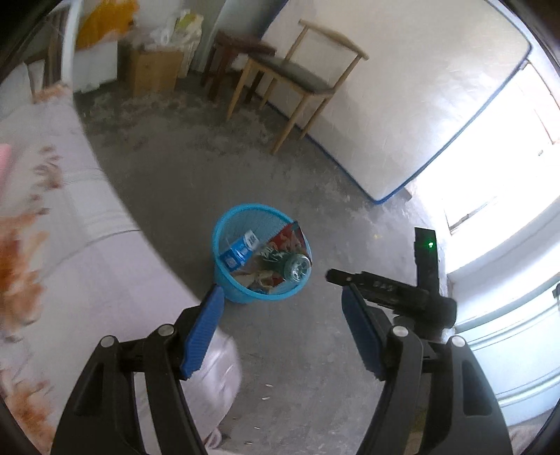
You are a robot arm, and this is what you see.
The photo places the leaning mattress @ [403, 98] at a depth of 0.833 m.
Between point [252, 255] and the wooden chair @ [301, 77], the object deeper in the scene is the wooden chair @ [301, 77].
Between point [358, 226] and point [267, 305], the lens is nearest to point [267, 305].
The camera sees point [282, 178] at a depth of 0.969 m.
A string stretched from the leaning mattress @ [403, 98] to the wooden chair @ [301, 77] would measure 0.561 m.
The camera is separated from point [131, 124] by 0.723 m.
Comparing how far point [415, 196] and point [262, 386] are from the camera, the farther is point [415, 196].
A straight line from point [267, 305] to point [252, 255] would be 0.210 m long.
